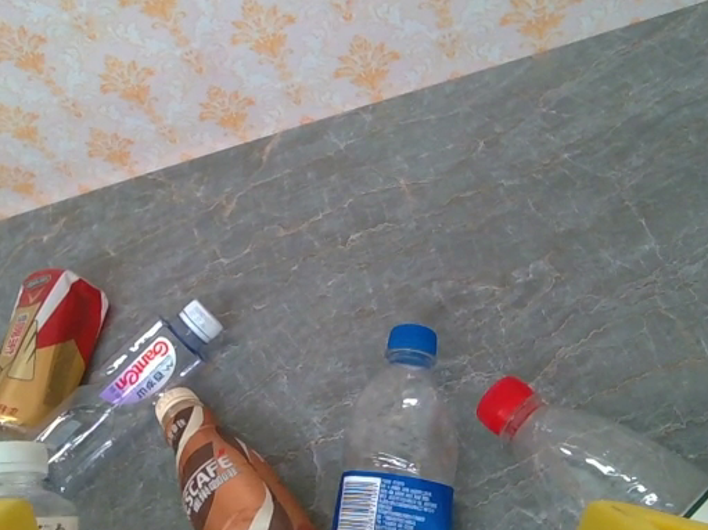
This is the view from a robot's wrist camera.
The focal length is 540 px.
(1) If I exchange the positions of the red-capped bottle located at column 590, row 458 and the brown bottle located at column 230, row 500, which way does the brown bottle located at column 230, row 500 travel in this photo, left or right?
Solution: Right
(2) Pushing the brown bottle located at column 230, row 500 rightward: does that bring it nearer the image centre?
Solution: Yes
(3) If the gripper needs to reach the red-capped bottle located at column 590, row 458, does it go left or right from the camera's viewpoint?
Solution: Right
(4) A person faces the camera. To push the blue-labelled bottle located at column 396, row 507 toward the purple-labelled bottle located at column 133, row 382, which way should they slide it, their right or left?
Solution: Right
